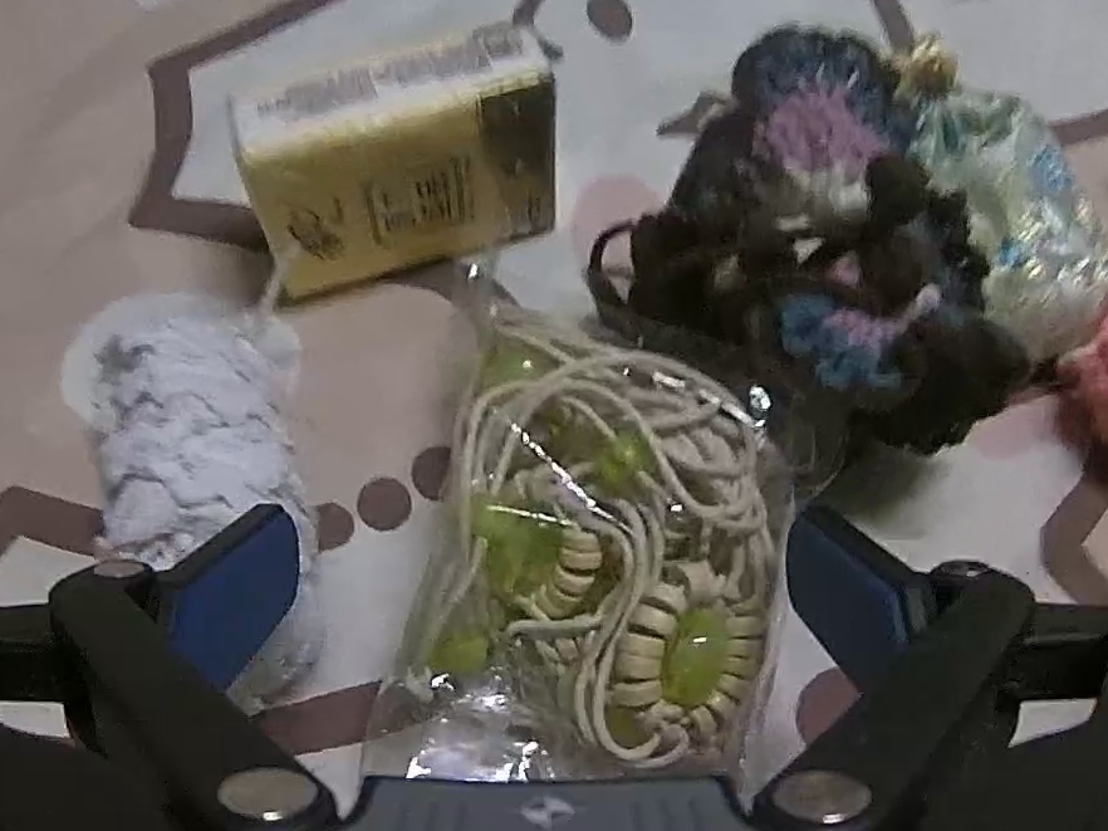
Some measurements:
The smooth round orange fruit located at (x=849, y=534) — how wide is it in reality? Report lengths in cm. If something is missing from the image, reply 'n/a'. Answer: n/a
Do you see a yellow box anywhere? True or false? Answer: True
